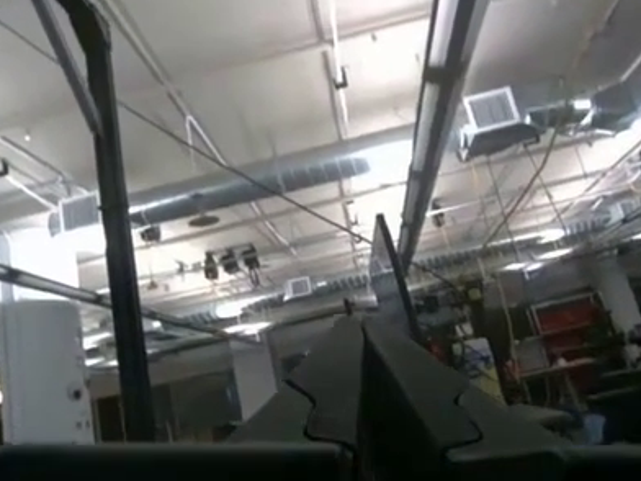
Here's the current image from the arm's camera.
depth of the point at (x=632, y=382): 14.4 feet
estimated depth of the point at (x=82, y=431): 11.9 feet
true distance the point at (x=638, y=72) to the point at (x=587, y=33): 2.6 feet
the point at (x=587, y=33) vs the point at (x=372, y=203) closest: The point at (x=587, y=33)
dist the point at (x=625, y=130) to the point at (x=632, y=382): 6.7 feet
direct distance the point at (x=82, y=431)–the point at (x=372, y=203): 9.3 feet
